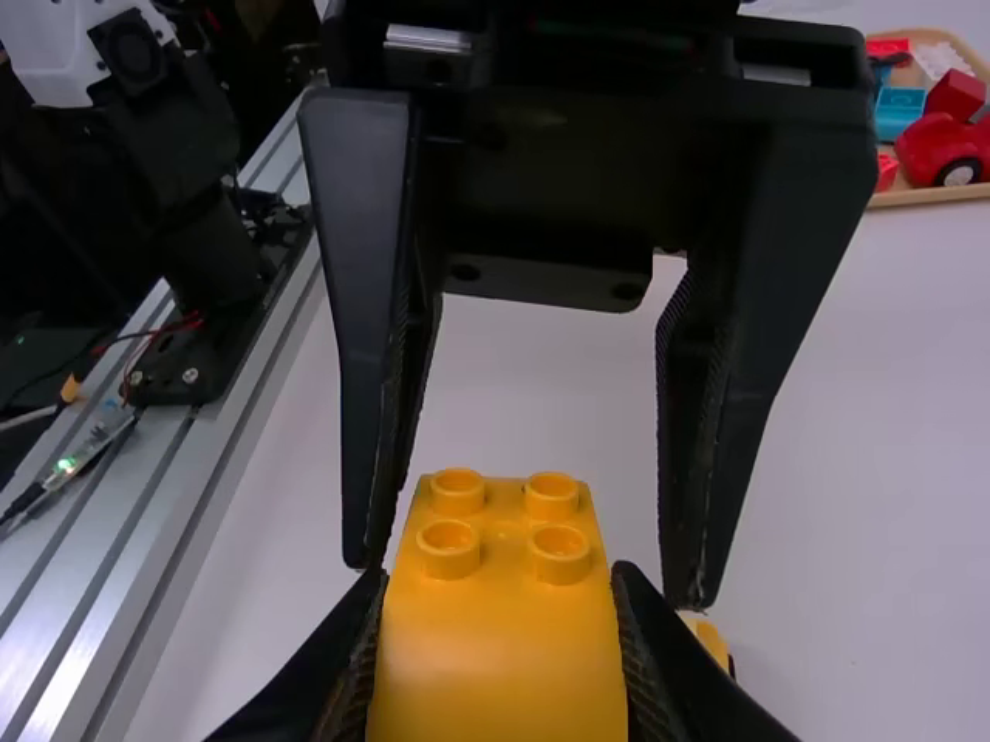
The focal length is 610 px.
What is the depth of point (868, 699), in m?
0.23
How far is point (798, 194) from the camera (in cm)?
9.5
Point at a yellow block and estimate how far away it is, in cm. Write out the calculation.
Location: (500, 634)
Opposite edges: (384, 605), (613, 605)
Apparent size = 613 - 384 = 229 px
True size ≈ 2.9 cm
Depth = focal length * true size / apparent size = 610 * 2.9 / 229 = 7.7 cm
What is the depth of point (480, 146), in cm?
11.3
